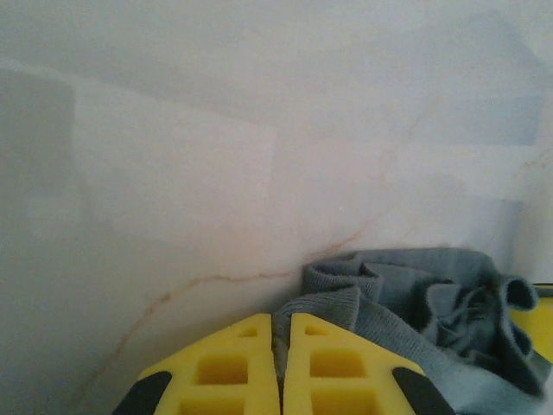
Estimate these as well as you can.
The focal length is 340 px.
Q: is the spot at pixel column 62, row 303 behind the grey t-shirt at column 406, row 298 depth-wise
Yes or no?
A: No
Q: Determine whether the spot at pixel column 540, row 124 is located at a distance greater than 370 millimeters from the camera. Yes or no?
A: No
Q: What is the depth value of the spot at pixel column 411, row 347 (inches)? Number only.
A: 4.3
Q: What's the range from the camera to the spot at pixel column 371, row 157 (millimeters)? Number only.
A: 117
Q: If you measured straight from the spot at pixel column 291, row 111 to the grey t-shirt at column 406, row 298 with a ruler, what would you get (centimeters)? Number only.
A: 9.2
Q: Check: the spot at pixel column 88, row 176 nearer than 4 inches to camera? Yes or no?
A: Yes
